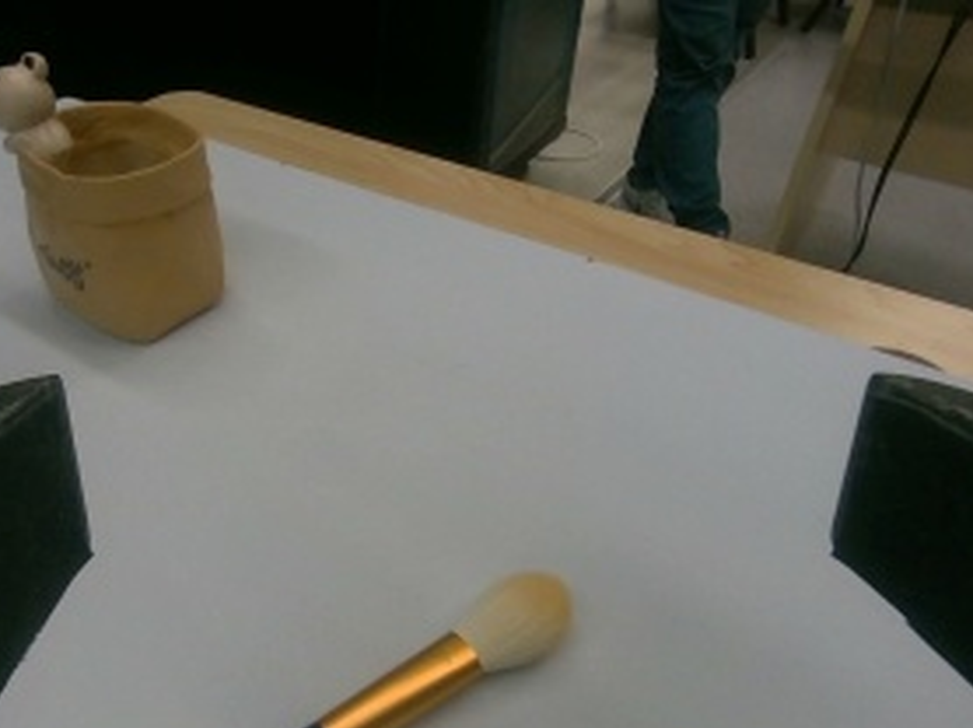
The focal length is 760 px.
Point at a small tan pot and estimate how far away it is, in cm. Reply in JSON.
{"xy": [120, 201], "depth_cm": 28.6}
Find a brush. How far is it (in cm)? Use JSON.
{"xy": [505, 635], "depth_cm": 21.2}
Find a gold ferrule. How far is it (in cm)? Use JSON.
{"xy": [439, 673], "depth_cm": 20.5}
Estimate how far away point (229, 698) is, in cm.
21.1
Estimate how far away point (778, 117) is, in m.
2.39
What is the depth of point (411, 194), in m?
0.48
